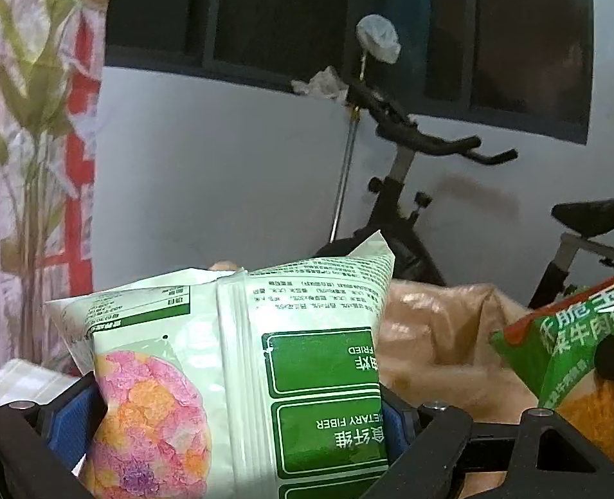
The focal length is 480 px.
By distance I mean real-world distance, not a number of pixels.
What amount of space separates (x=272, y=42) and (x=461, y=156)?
788mm

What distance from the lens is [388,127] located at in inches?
50.81

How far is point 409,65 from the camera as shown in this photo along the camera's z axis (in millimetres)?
1853

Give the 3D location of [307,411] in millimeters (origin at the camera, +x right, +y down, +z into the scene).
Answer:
(1, 40, 114)

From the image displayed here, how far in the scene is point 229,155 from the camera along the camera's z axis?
143.5 cm

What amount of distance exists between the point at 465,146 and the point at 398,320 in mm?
775

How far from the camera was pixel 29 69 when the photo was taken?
565 mm

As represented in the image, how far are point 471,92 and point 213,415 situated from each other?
1781 millimetres

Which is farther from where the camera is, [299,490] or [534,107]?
[534,107]

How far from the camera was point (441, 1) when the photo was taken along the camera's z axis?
1734 millimetres

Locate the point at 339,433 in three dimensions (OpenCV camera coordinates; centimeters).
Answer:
(0.9, 4.5, 11.3)

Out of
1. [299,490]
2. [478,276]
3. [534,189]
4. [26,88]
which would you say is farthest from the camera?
[478,276]

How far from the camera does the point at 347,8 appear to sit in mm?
1844

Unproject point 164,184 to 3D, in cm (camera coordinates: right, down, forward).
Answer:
(-38.8, -18.3, 127.8)

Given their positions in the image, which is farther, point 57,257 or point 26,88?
point 57,257

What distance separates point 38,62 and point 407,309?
59.9 cm

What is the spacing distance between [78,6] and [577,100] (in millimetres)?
1413

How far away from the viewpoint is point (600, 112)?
1.233 meters

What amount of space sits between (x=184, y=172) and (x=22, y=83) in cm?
76.3

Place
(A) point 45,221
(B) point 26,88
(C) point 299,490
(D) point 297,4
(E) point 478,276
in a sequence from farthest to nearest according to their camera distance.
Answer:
(D) point 297,4
(E) point 478,276
(A) point 45,221
(B) point 26,88
(C) point 299,490

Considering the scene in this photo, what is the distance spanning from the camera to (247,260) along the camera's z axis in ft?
5.188

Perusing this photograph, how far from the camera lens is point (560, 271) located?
1.140 meters

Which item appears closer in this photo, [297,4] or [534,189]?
[534,189]
